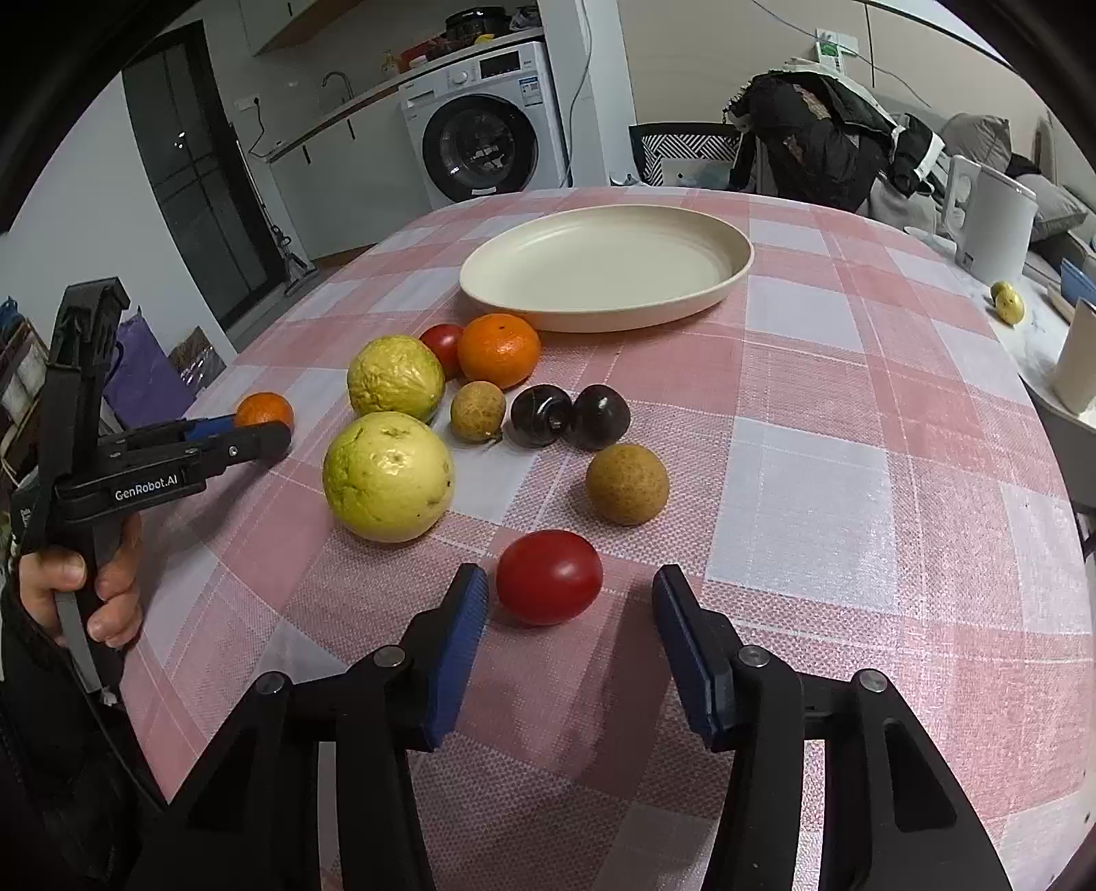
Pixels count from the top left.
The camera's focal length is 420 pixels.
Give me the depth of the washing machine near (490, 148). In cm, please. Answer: 144.1cm
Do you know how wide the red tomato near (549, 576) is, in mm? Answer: 33mm
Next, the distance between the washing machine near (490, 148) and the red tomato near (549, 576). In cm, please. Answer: 201.8cm
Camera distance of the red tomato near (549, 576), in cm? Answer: 11.7cm
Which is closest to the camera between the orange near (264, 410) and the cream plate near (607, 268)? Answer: the orange
